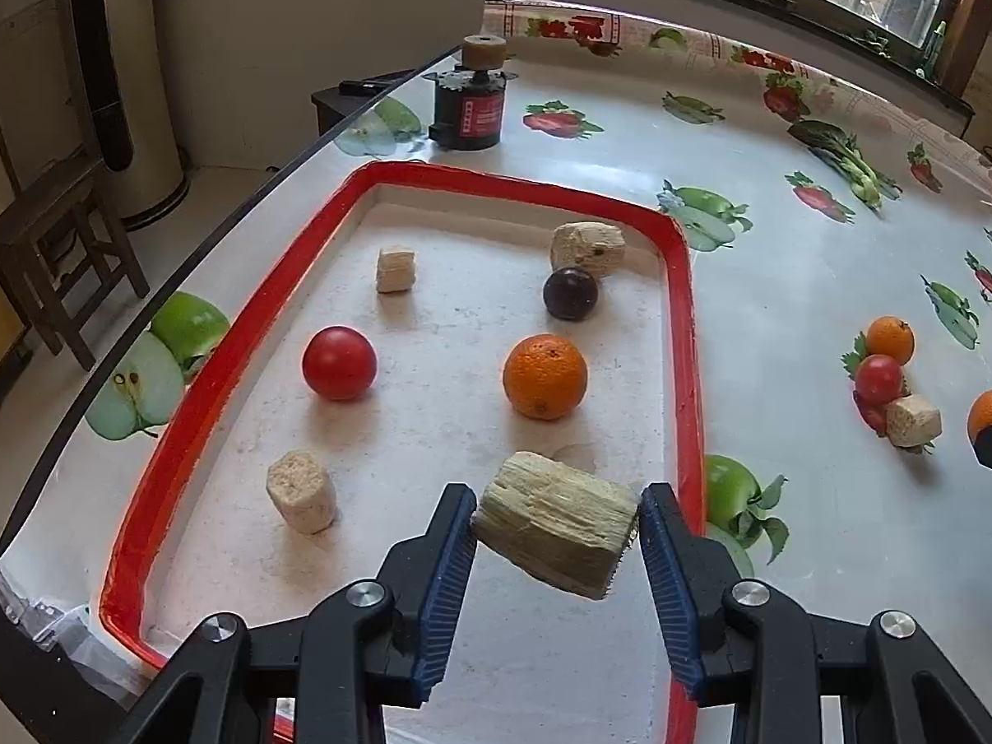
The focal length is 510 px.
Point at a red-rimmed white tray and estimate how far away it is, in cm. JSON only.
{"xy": [556, 697], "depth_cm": 15.0}
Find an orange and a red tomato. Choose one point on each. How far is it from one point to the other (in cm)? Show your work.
Orange: at (542, 370), depth ≈ 20.6 cm
Red tomato: at (336, 359), depth ≈ 19.7 cm
Gap in the image plane ≈ 8.6 cm
Depth gap = 20.6 − 19.7 = 0.9 cm
Distance = √(gap in the image plane² + depth gap²) = √(8.6² + 0.9²) = 8.6 cm
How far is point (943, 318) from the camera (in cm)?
35.3
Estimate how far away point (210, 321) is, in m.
0.218
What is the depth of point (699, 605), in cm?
7.5
